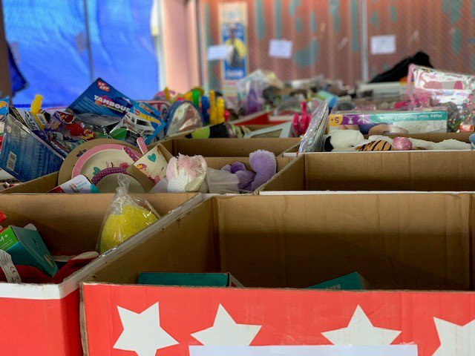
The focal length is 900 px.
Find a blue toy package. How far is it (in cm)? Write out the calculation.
Pixel: (114, 104)
Endpoints: (80, 95), (164, 122)
Apparent size = √((164 − 80)² + (122 − 95)²) = 88 px
Physical size ≈ 22.5 cm
Depth = focal length × physical size / apparent size = 900 × 22.5 / 88 = 230.1 cm
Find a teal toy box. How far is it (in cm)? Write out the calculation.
Pixel: (189, 279)
Endpoints: (139, 278), (242, 285)
Apparent size = √((242 − 139)² + (285 − 278)²) = 103 px
Physical size ≈ 15.7 cm
Depth = focal length × physical size / apparent size = 900 × 15.7 / 103 = 137.2 cm
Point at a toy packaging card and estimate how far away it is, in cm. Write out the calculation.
Pixel: (390, 121)
Endpoints: (328, 121), (445, 121)
Apparent size = 445 − 328 = 117 px
Physical size ≈ 31.4 cm
Depth = focal length × physical size / apparent size = 900 × 31.4 / 117 = 241.5 cm
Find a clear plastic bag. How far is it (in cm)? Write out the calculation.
Pixel: (125, 217)
Endpoints: (102, 253), (137, 196)
Apparent size = √((137 − 102)² + (253 − 196)²) = 67 px
Physical size ≈ 11.6 cm
Depth = focal length × physical size / apparent size = 900 × 11.6 / 67 = 155.8 cm
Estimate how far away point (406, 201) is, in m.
1.541
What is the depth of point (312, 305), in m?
1.198
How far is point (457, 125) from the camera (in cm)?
250.9
